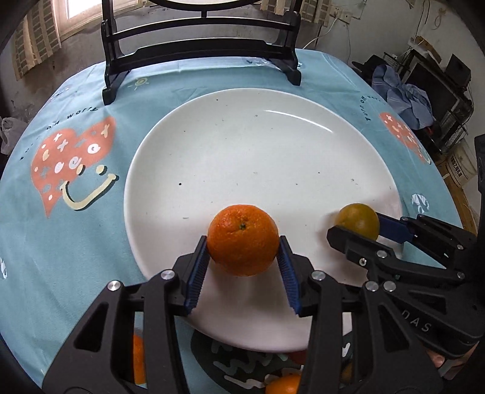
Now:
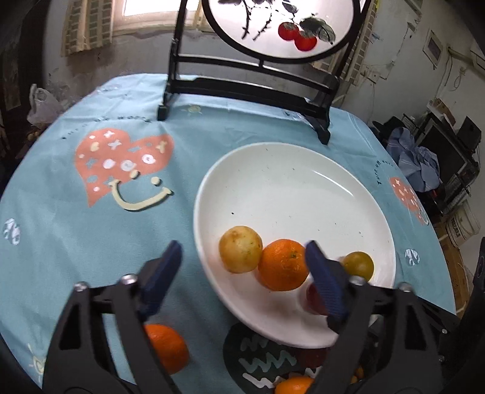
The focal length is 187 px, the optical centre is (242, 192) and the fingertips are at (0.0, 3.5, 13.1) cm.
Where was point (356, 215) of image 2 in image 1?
[345, 157]
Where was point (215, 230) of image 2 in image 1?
[158, 210]
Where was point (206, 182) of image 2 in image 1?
[138, 155]
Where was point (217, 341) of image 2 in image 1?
[186, 344]
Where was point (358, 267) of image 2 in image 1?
[359, 225]
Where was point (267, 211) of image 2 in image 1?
[224, 171]
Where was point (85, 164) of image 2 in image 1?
[39, 176]
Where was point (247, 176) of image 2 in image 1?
[195, 135]
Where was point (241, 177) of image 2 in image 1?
[188, 139]
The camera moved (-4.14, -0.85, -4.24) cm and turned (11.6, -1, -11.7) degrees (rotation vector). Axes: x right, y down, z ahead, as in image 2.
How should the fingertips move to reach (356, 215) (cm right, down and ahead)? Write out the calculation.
Match in image 1: (345, 157)
Lens distortion: too large to triangulate
Estimated depth ≈ 23.9 cm
Right of the camera ≈ 17.0 cm
Down from the camera ≈ 3.4 cm
Offset = (right, down, depth) - fingertips = (17.0, 3.4, 23.9) - (0.0, 3.5, 13.1) = (17.0, -0.1, 10.8) cm
Between the fingers? no
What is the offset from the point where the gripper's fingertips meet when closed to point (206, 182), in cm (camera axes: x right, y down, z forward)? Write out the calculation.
Match in image 1: (138, 155)
Lens distortion: too large to triangulate
Estimated depth ≈ 18.1 cm
Right of the camera = (x - centre x) * depth / focal length = (206 - 242) * 18.1 / 187 = -3.5 cm
Down from the camera = (y - centre y) * depth / focal length = (182 - 192) * 18.1 / 187 = -1.0 cm
Offset = (right, down, depth) - fingertips = (-3.5, -1.0, 18.1) - (0.0, 3.5, 13.1) = (-3.5, -4.5, 5.0) cm
Between the fingers? no
